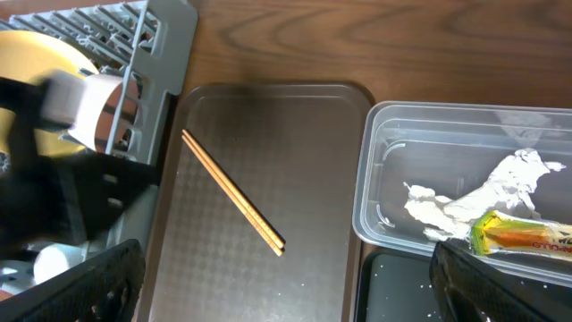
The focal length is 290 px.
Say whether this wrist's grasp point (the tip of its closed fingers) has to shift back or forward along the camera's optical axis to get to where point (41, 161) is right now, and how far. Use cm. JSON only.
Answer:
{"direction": "forward", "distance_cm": 10.8}

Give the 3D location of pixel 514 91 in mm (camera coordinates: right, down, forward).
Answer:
(265, -78, 330)

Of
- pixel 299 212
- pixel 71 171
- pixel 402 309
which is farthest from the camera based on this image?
pixel 299 212

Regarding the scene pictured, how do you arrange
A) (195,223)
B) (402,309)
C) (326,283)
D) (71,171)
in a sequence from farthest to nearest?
1. (195,223)
2. (326,283)
3. (402,309)
4. (71,171)

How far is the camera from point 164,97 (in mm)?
447

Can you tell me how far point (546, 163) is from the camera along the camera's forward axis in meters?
0.291

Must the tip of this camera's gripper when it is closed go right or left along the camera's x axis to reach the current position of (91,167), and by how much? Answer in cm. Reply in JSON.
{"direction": "left", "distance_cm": 14.6}

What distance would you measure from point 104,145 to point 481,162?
0.464 m

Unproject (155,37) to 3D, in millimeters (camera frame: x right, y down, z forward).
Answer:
(-192, -184, 432)

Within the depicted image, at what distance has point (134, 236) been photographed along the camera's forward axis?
1.364 feet

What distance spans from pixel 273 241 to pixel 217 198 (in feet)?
0.345

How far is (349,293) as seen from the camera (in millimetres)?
335

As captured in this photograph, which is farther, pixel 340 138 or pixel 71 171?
pixel 340 138

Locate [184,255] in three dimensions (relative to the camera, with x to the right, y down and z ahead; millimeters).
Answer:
(-142, 137, 416)

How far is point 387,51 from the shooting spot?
0.385 m

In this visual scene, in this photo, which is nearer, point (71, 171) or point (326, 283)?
point (71, 171)

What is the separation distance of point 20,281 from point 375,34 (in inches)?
23.99

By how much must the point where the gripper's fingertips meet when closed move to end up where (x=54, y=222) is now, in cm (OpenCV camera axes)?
(-16.3, 1.0, 11.1)

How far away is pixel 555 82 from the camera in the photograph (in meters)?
0.319

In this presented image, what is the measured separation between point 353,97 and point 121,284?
350mm

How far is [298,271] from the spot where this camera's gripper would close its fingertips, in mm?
287

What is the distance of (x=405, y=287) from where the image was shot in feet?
1.056

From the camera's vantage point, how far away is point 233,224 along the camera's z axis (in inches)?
15.82

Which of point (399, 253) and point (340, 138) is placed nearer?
point (399, 253)

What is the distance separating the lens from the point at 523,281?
27.9cm

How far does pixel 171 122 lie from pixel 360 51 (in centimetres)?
30.7

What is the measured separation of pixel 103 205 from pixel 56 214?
0.099ft
